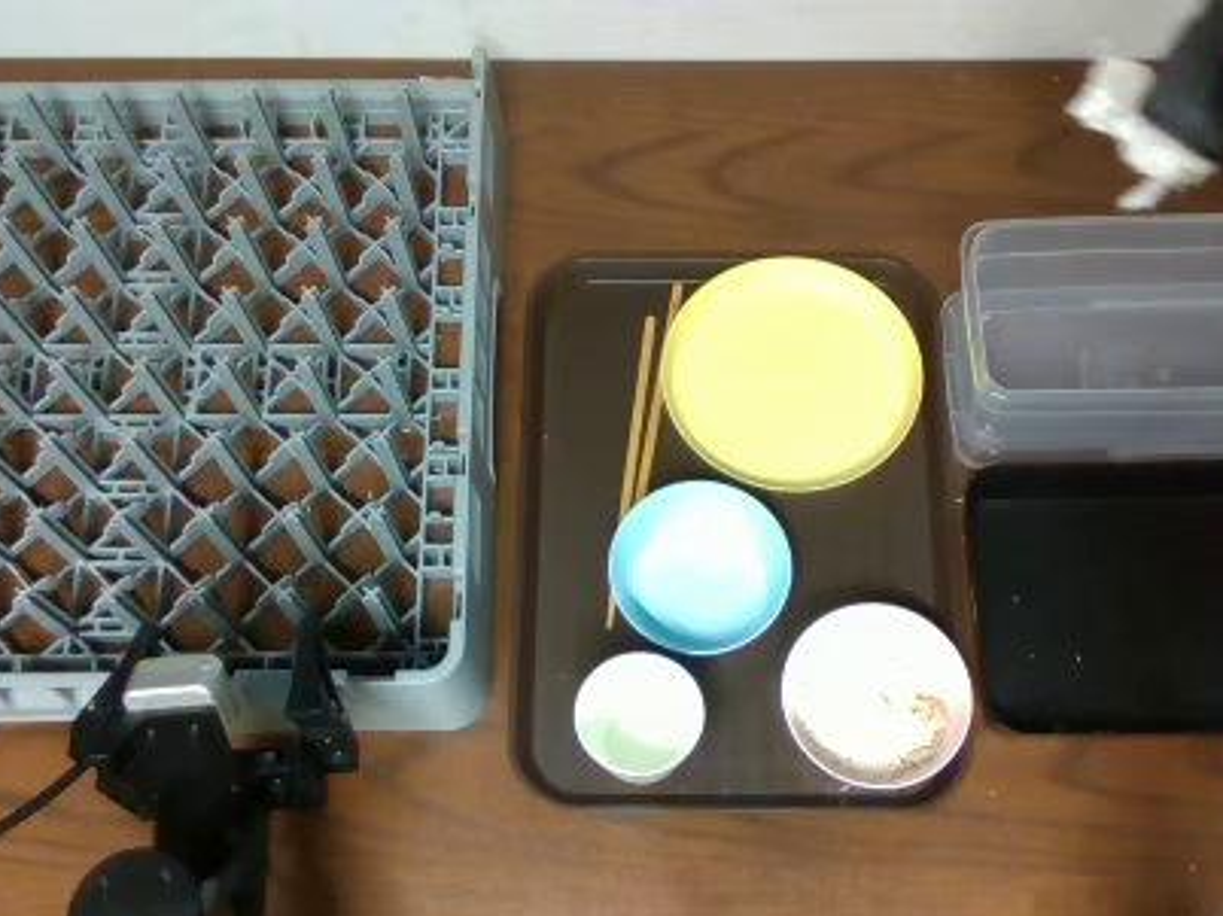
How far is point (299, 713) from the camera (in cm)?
69.8
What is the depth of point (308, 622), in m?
0.74
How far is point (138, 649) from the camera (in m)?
0.74
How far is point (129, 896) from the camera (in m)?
0.59
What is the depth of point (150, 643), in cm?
75.2
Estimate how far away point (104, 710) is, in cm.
70.5
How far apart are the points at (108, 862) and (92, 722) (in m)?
0.12
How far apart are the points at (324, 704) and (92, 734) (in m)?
0.12
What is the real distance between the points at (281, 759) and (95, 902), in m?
0.12
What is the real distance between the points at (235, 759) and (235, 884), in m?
0.06
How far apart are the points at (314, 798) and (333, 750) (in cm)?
2.9
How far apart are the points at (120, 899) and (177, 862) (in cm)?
2.8
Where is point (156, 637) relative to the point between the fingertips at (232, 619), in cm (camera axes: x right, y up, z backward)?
-4.2, -1.0, -0.1
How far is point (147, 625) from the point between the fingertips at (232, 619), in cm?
4.4
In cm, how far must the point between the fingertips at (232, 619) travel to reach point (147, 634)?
4.5
